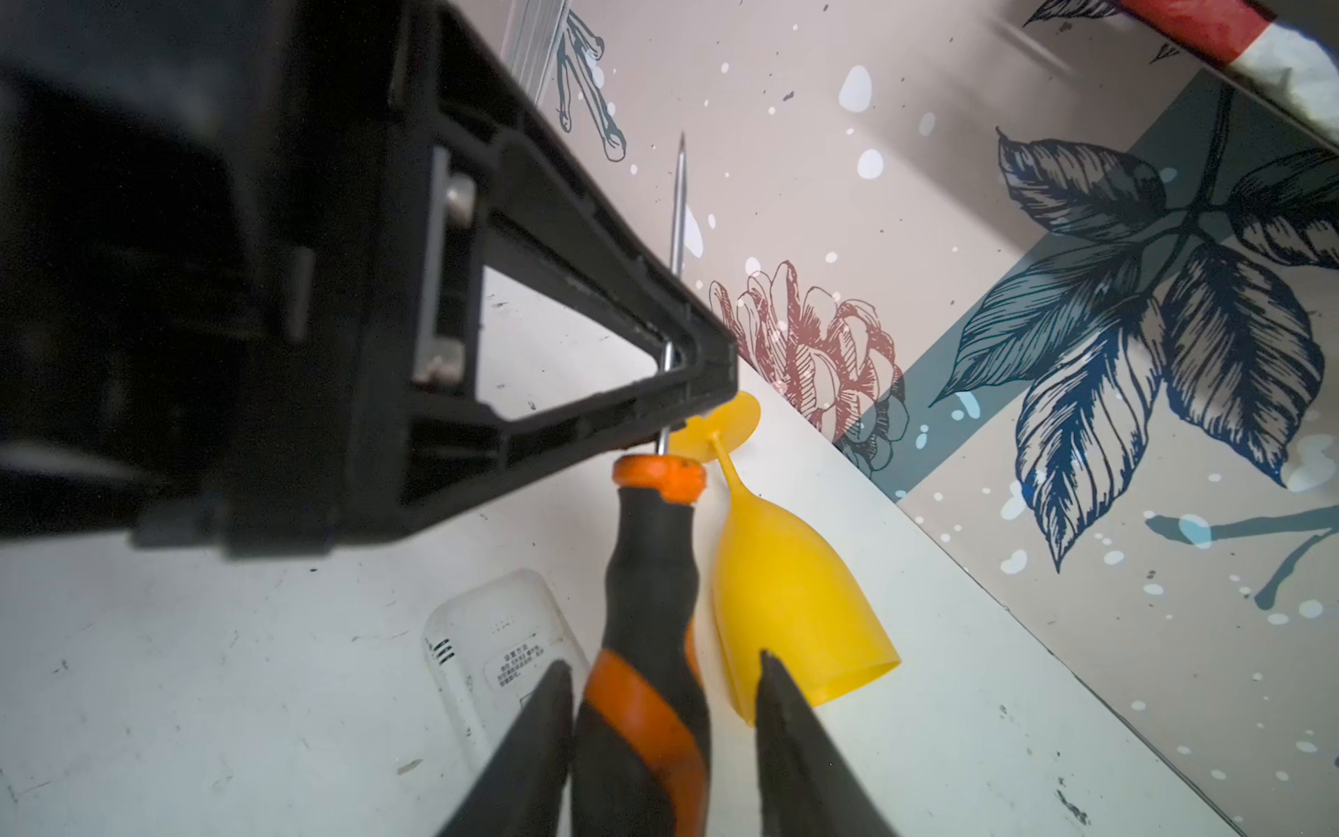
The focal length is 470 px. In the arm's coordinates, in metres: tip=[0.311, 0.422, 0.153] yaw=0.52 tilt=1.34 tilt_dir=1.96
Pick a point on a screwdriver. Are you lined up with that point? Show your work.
Screwdriver: at (644, 727)
Going straight down, the gripper lands at: (662, 680)
Error right in the image ≈ -0.009 m
Error up in the image ≈ -0.011 m
Image right, in the arm's axes = (cos(yaw), sin(yaw)) = (cos(0.52), sin(0.52)) = (0.868, 0.497)
Image up, in the arm's axes = (-sin(yaw), cos(yaw)) = (-0.497, 0.868)
Move = error right × image right + error up × image up = -0.009 × (0.868, 0.497) + (-0.011) × (-0.497, 0.868) = (-0.002, -0.014) m
Target = tip + move = (0.311, 0.422) + (-0.002, -0.014) = (0.309, 0.408) m
Length of the move = √((-0.002)² + (-0.014)²) = 0.014 m
Lined up (within 0.02 m)? 0.014 < 0.02, so yes
